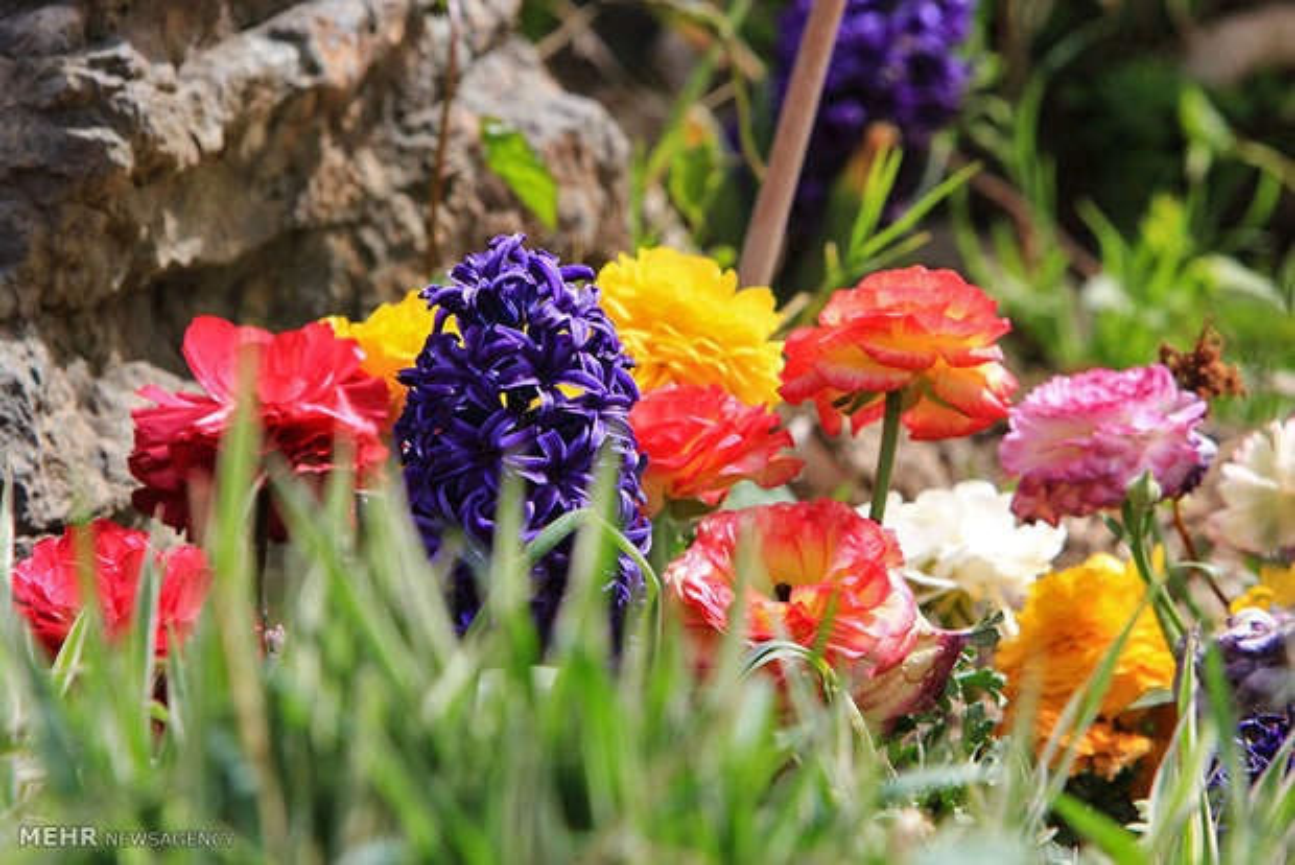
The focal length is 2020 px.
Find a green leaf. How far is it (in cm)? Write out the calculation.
Position in the image: (521, 170)
Edge pixels: (483, 118), (556, 224)
Span in pixels = √((556 − 483)² + (224 − 118)²) = 129 px
True span ≈ 5.4 cm
Distance from the camera = focal length × true span ÷ span in pixels = 2020 × 5.4 ÷ 129 = 84.6 cm
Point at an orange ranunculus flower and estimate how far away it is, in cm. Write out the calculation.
Position in the image: (819, 598)
Edge pixels: (698, 533), (951, 667)
Span in pixels = √((951 − 698)² + (667 − 533)²) = 286 px
True span ≈ 8.6 cm
Distance from the camera = focal length × true span ÷ span in pixels = 2020 × 8.6 ÷ 286 = 60.7 cm
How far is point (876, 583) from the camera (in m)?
0.601
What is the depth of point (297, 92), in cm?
79.4
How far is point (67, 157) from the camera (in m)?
0.703
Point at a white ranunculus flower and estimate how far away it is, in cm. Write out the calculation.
Position in the image: (972, 542)
Edge pixels: (865, 510), (1051, 565)
Span in pixels = √((1051 − 865)² + (565 − 510)²) = 194 px
True span ≈ 6.8 cm
Distance from the camera = focal length × true span ÷ span in pixels = 2020 × 6.8 ÷ 194 = 70.8 cm
